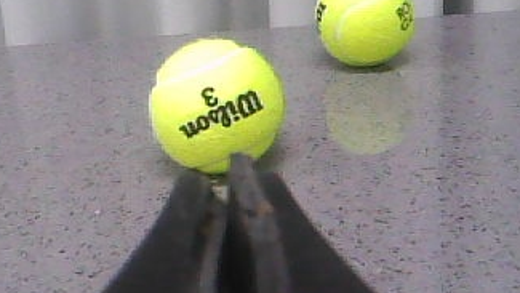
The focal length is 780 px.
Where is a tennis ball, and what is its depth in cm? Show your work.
Location: (216, 104)
Edge pixels: (154, 85), (279, 127)
Size in the image = √((279 - 154)² + (127 - 85)²) = 132 px
Actual size ≈ 6.5 cm
Depth = focal length × actual size / size in the image = 780 × 6.5 / 132 = 38.4 cm
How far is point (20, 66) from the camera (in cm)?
62.1
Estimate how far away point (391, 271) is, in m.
0.31
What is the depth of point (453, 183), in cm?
37.2
